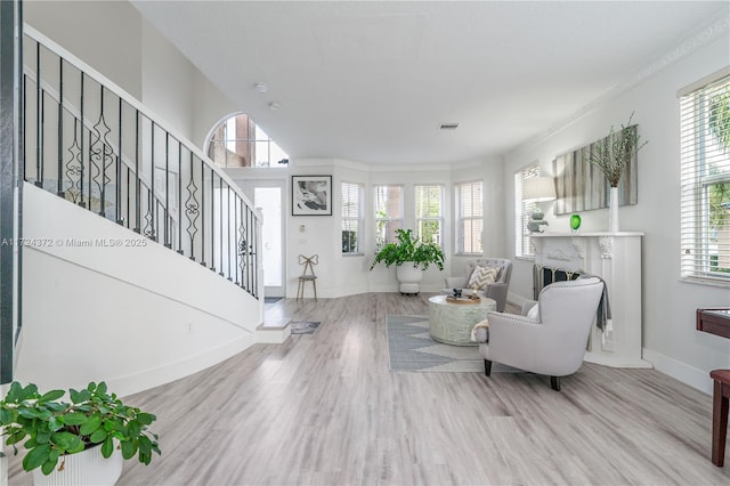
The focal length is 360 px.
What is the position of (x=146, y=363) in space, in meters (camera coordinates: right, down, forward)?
(-1.74, 0.96, 2.88)

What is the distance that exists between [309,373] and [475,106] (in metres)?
3.46

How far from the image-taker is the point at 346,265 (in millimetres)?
7410

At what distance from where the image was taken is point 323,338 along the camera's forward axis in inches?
170

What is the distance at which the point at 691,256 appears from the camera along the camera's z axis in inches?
115

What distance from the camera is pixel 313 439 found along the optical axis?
214cm

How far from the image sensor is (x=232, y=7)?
7.94 feet

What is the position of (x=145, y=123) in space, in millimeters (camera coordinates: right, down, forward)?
(-3422, -1858, 5633)

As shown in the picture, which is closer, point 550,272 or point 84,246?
point 84,246

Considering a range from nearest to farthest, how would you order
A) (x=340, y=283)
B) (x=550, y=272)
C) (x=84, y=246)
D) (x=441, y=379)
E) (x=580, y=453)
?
(x=580, y=453) < (x=84, y=246) < (x=441, y=379) < (x=550, y=272) < (x=340, y=283)

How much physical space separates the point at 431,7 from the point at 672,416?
10.3ft

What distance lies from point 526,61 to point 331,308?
14.6 feet

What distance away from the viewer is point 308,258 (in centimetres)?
717

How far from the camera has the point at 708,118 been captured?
2.76m

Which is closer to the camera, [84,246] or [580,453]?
[580,453]

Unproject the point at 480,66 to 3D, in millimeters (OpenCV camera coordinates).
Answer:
(1041, -1585, 3250)

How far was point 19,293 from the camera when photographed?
2260 mm

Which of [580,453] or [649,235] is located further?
[649,235]

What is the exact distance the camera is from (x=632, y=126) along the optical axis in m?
3.48

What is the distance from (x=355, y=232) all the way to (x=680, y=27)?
579cm

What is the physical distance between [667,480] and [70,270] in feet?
12.2

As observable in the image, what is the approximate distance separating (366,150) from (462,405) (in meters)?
4.78

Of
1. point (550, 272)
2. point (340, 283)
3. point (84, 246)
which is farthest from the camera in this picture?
point (340, 283)
